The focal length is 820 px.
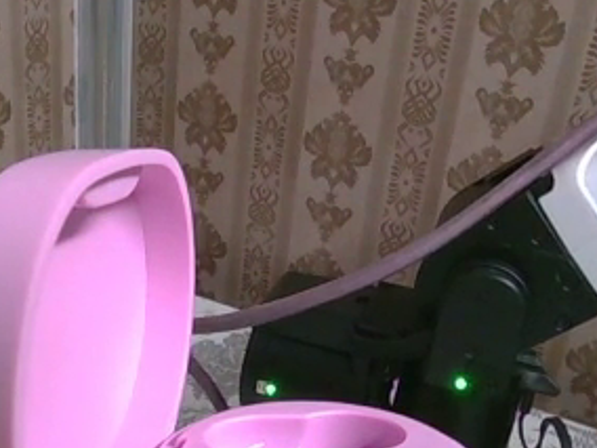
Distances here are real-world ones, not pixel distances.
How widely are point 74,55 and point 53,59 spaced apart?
0.03 metres

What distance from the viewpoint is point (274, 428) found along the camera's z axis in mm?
105

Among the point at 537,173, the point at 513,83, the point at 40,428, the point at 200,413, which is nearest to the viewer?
the point at 40,428

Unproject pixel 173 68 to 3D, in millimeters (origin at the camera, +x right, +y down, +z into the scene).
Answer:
(-124, -152, 826)

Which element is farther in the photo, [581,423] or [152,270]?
[581,423]

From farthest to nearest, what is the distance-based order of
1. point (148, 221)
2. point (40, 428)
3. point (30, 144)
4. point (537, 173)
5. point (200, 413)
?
point (30, 144) > point (200, 413) > point (537, 173) > point (148, 221) > point (40, 428)

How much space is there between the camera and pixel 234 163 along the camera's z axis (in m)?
0.83

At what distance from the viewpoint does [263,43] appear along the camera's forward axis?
776 millimetres

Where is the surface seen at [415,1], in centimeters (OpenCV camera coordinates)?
(9.7, -18.4, 70.5)

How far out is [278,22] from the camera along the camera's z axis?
0.76 meters

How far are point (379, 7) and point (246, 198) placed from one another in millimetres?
231

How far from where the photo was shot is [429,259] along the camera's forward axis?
33.1 centimetres

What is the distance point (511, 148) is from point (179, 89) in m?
0.33

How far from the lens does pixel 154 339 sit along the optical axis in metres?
0.11

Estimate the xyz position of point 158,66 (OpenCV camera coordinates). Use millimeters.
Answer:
(-140, -155, 834)

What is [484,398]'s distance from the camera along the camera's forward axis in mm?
352

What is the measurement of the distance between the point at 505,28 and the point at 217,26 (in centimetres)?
26.9

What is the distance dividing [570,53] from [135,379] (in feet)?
2.04

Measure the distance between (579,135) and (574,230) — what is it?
35mm

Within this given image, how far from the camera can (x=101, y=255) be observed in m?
0.10

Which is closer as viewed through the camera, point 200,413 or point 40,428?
point 40,428

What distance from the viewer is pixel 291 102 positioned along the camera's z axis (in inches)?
30.74

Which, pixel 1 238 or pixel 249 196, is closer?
pixel 1 238
